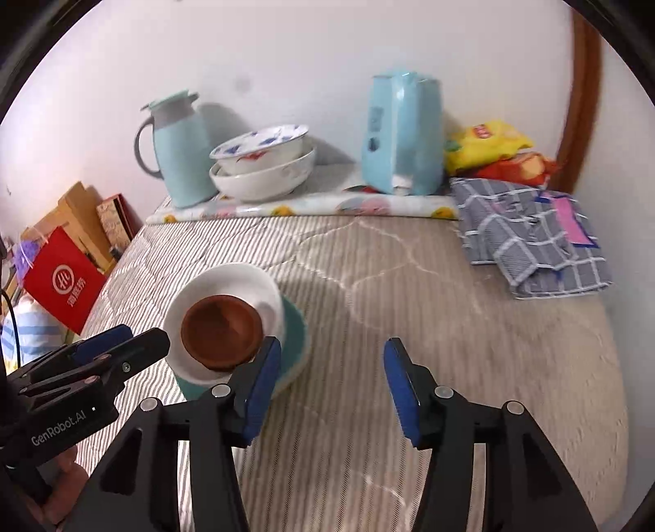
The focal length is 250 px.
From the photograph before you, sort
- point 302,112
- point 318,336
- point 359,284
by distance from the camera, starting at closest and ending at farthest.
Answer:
point 318,336
point 359,284
point 302,112

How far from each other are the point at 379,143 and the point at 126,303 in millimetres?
479

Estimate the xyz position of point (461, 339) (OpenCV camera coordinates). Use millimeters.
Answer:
(137, 64, 238)

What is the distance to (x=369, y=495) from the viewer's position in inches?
6.10

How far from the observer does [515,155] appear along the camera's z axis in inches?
12.25

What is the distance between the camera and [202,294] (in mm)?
224

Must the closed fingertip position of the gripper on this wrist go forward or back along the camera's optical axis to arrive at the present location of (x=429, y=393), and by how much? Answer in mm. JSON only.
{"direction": "back", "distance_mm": 54}

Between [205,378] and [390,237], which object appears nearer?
[205,378]

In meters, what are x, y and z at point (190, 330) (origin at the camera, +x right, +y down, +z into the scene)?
(-0.123, 0.044, 0.192)

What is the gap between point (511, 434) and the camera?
5.1cm

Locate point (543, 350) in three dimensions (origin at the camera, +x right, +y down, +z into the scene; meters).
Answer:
(0.247, 0.083, 0.211)

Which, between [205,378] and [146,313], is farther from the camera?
[146,313]

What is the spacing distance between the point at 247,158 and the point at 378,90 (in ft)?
0.727

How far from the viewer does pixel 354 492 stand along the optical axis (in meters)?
0.158

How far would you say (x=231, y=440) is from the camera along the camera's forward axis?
61 millimetres

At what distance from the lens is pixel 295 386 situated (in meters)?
0.228

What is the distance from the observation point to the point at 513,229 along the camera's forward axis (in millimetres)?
255

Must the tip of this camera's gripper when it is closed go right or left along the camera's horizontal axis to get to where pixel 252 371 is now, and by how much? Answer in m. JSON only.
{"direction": "left", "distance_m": 0.030}

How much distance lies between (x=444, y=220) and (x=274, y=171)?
267 mm

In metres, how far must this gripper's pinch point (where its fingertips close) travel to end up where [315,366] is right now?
0.122

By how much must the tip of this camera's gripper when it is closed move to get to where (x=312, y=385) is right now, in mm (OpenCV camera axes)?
(-21, 65, 98)

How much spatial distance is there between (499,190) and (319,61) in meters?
0.389

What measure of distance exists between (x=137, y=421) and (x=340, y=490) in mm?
188

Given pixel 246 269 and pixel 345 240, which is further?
pixel 345 240

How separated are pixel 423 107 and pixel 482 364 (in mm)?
337

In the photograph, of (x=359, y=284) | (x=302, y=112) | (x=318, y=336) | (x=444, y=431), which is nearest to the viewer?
(x=444, y=431)

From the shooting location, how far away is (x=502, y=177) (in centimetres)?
33.3
